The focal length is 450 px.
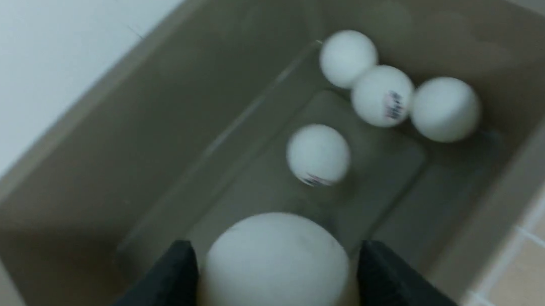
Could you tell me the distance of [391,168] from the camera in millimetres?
321

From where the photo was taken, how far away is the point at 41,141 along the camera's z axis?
0.278 metres

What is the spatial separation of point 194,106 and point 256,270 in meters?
0.238

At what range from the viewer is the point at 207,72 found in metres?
0.316

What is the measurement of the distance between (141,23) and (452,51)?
0.645 feet

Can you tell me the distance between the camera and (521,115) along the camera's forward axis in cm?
27.2

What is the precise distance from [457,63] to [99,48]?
22.3 cm

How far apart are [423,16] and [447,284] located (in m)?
0.175

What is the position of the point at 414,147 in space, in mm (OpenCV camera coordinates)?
(101, -4, 325)

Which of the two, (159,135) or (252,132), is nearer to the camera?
(159,135)

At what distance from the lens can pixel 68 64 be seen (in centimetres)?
27.1

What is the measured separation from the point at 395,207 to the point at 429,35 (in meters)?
0.114

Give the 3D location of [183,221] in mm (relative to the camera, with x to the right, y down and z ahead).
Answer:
(-68, 53, 344)

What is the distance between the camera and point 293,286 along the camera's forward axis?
3.83 inches

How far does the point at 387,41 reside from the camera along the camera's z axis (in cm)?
32.8

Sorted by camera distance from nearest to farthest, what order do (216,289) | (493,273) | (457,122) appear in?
(216,289) → (493,273) → (457,122)

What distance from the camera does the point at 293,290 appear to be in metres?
0.097

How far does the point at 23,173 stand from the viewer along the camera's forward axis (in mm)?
273

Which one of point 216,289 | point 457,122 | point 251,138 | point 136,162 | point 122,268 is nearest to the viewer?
point 216,289

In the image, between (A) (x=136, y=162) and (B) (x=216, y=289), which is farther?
(A) (x=136, y=162)

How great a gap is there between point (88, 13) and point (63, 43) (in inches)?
0.89

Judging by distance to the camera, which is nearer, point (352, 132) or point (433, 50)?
point (433, 50)

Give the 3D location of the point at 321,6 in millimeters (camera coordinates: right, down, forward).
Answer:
(37, -111, 346)
